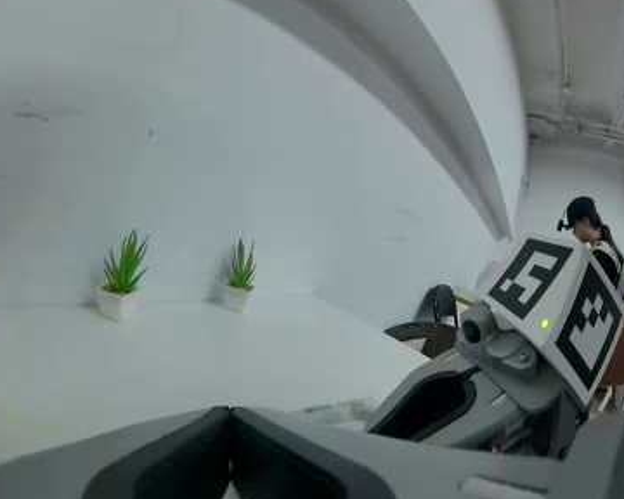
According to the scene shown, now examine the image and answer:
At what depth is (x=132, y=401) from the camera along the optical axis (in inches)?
7.30

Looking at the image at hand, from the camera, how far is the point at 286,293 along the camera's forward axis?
64.1 centimetres

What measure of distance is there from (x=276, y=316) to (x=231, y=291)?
0.10 m

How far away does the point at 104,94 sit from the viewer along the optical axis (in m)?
0.27

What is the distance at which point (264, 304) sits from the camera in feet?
1.79

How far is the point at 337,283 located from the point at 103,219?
2.080 feet

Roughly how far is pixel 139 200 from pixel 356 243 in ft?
2.01

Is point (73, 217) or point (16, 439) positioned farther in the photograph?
point (73, 217)

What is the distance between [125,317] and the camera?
0.31 metres

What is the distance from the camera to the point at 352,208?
0.76 metres

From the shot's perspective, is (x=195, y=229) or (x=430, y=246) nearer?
(x=195, y=229)

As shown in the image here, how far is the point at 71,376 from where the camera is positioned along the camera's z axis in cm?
17.3

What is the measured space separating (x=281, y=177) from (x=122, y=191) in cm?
31.6

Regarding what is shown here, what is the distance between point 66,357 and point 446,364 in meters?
0.38

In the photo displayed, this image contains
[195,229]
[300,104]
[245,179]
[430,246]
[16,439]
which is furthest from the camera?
[430,246]

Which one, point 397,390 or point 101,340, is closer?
point 397,390

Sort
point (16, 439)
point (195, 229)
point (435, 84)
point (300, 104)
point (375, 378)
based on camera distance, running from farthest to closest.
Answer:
point (435, 84) > point (300, 104) > point (195, 229) > point (375, 378) > point (16, 439)

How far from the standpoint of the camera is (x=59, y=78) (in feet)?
0.72

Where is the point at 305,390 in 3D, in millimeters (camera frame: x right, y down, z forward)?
(0, 178, 308)

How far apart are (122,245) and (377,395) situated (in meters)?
0.44

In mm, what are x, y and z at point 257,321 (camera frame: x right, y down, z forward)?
(-95, 130, 456)

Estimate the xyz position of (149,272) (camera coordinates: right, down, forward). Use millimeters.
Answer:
(-267, 35, 378)

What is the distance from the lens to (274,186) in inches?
21.17
